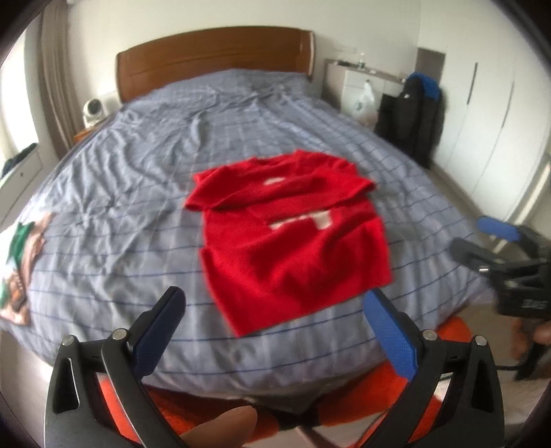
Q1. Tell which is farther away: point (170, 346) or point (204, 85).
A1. point (204, 85)

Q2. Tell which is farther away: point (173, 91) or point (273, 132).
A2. point (173, 91)

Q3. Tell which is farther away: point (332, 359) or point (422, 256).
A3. point (422, 256)

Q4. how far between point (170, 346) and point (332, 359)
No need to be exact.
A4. 23 centimetres

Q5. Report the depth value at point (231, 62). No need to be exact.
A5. 132 centimetres

